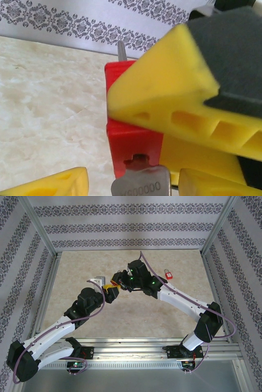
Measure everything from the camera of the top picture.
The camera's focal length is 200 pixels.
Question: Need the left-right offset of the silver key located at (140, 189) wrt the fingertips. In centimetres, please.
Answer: 0.2 cm to the right

